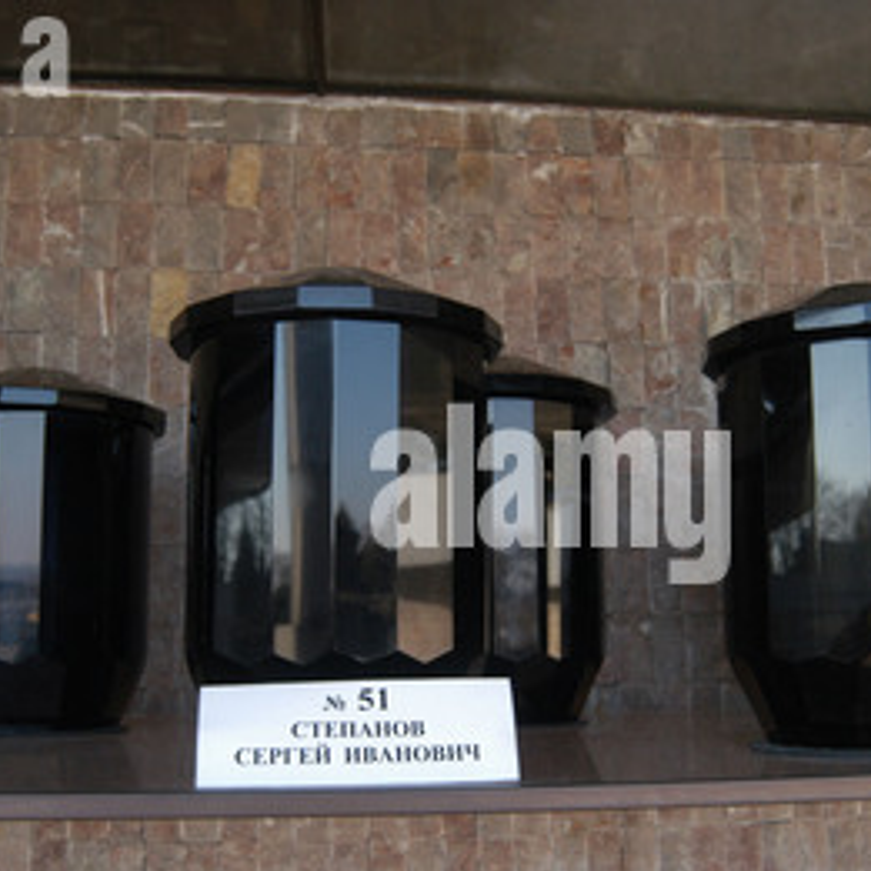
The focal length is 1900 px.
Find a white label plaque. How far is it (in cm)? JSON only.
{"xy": [355, 735], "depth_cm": 107.6}
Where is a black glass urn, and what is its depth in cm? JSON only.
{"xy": [869, 518], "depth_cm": 113.3}
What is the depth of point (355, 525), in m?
1.099
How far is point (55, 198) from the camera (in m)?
1.670
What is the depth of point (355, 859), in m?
1.624
